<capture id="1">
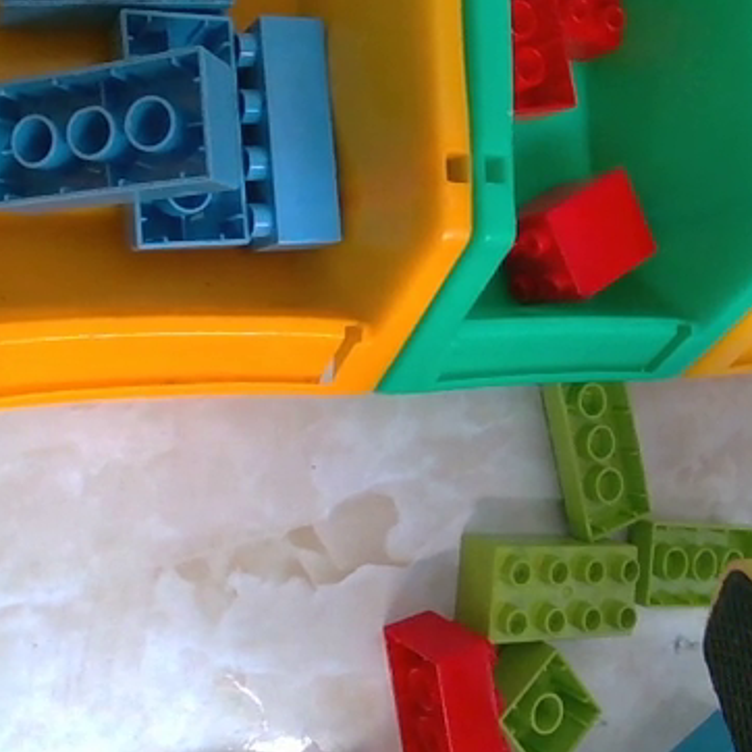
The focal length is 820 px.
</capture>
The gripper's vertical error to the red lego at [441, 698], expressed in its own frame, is 14.2 cm down.
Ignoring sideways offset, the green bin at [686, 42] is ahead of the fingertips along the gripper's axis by 21.3 cm.
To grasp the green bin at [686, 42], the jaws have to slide right.
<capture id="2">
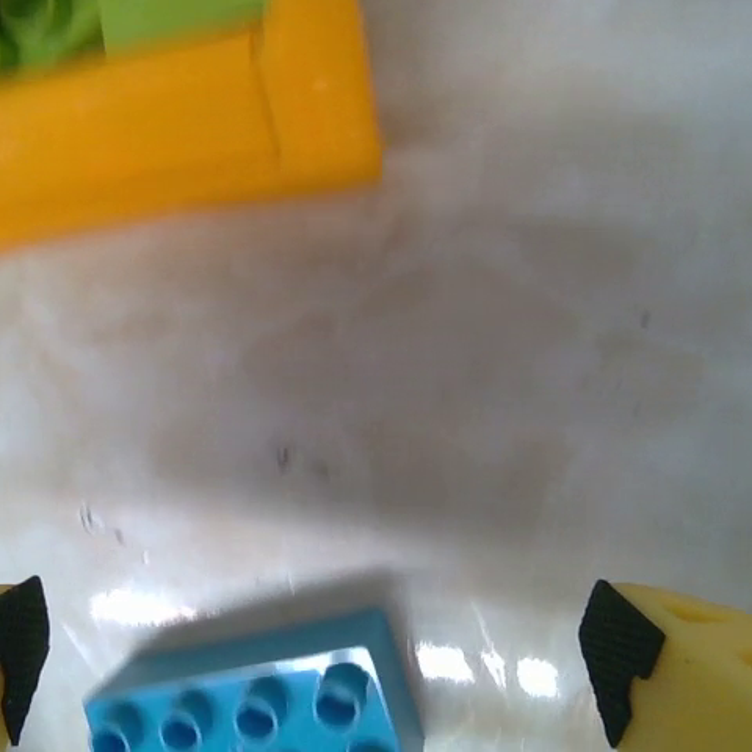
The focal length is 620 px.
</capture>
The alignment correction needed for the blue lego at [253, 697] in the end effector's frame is 1.1 cm to the left and 3.2 cm down.
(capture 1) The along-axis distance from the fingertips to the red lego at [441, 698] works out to 9.6 cm.
